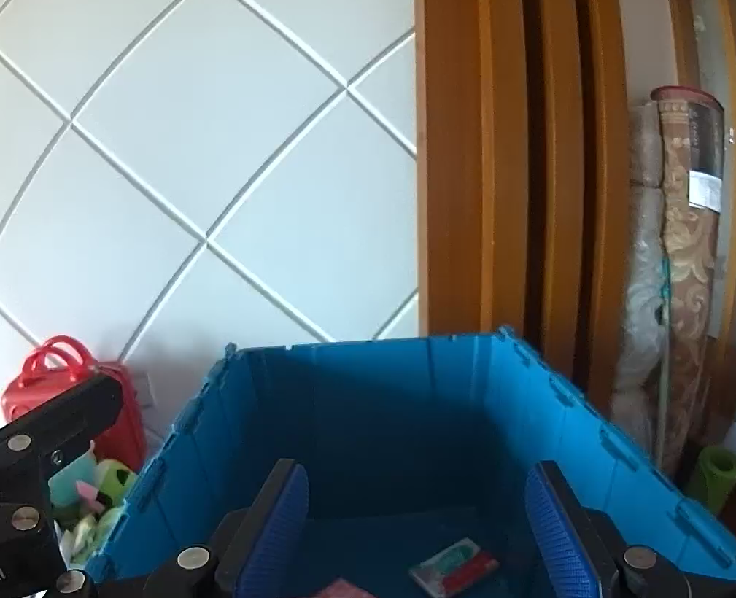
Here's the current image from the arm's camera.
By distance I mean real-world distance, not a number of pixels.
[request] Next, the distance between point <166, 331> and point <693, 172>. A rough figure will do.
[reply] 1314 millimetres.
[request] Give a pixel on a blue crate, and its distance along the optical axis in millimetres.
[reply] <397, 407>, 640 millimetres
